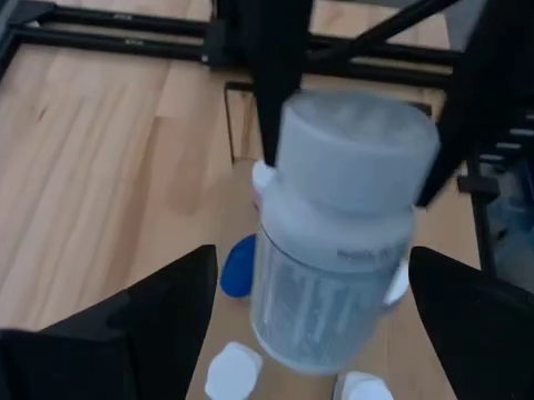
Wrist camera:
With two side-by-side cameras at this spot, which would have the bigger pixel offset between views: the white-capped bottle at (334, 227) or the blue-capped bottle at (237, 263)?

the white-capped bottle

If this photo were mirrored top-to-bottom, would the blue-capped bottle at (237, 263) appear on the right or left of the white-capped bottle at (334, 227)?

left

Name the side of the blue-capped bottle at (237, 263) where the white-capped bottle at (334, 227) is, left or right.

right

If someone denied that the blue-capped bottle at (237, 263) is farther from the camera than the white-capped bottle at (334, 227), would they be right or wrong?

wrong

